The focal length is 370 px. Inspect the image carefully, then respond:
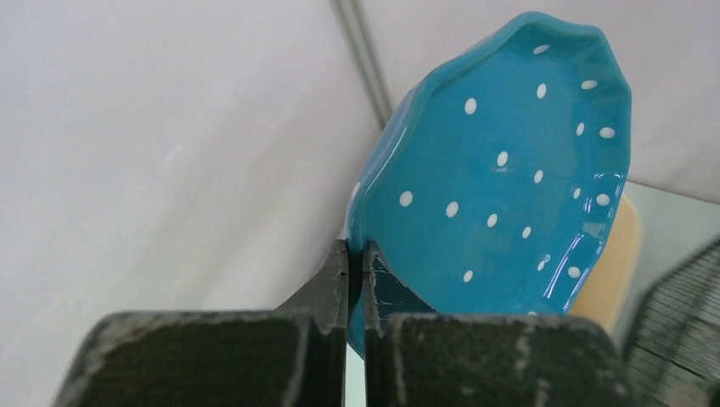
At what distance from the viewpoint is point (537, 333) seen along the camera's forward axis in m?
0.034

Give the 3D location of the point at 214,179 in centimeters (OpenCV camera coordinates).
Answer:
(-18.3, -3.1, 45.0)

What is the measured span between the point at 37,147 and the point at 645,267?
0.704 m

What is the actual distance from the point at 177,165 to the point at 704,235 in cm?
69.6

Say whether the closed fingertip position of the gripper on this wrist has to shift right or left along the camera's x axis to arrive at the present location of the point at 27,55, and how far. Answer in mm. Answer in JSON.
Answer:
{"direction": "left", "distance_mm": 249}

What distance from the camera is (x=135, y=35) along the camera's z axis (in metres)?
0.325

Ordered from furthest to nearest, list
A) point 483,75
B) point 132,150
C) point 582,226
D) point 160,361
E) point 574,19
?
1. point 574,19
2. point 132,150
3. point 582,226
4. point 483,75
5. point 160,361

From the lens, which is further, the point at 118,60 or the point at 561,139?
the point at 118,60

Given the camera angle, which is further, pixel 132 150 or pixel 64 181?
pixel 132 150

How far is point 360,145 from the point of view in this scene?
2.360 ft

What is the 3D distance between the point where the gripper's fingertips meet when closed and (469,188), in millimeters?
67

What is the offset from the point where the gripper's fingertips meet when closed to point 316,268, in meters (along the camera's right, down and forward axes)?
(-0.091, 0.109, 0.579)

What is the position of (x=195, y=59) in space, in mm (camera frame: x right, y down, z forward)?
(-175, -151, 380)

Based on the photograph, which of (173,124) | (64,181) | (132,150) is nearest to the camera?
(64,181)

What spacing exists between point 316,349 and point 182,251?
45.8cm

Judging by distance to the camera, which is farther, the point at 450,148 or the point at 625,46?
the point at 625,46

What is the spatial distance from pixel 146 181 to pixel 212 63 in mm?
146

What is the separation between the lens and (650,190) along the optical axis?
556mm

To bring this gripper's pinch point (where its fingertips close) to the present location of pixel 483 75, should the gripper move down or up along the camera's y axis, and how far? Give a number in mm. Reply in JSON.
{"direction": "up", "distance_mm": 76}

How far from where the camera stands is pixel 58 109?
11.64 inches

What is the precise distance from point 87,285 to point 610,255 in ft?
1.610

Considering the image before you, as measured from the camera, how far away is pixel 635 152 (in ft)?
1.716

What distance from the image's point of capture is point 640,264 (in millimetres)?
507

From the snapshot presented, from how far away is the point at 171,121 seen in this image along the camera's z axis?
1.249 ft

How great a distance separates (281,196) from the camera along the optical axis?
56.8 centimetres

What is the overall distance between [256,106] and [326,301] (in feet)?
1.412

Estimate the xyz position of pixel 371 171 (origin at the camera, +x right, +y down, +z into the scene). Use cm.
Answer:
(0.3, -1.1, 12.8)
